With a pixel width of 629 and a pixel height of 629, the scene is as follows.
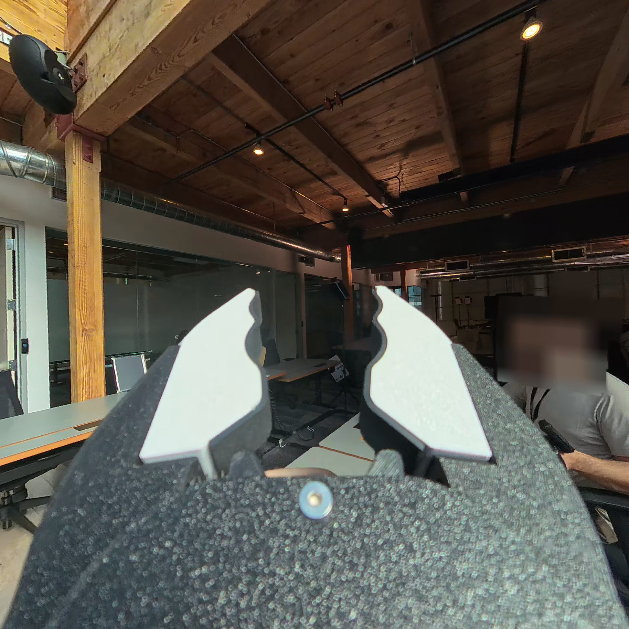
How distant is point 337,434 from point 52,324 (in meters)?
3.50

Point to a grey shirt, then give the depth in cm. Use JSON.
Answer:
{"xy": [574, 418], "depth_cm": 108.9}

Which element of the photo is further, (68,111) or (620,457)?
(68,111)

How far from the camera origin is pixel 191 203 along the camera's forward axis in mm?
4453

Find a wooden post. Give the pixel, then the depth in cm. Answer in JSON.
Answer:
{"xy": [84, 264], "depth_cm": 224.6}

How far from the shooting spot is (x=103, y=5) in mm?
1789

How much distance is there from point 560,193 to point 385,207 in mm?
2665

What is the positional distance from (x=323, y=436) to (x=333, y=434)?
189.8 cm

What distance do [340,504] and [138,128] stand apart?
3547 mm

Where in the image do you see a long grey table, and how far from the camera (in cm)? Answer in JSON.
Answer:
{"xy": [41, 433], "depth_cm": 156.8}

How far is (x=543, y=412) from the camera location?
46.99 inches

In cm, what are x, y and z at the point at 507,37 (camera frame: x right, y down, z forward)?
(149.0, -213.9, 206.0)

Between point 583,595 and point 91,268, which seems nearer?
point 583,595

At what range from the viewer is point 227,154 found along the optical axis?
110.26 inches

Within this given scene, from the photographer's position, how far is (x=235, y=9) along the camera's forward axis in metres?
1.35

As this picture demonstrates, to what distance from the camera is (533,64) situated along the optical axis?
7.534 feet

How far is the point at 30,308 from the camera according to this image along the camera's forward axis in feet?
9.69

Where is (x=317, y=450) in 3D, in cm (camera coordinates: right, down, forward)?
(1.6, 64.8, 134.7)

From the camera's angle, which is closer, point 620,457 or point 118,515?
point 118,515

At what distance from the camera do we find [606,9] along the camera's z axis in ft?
6.14
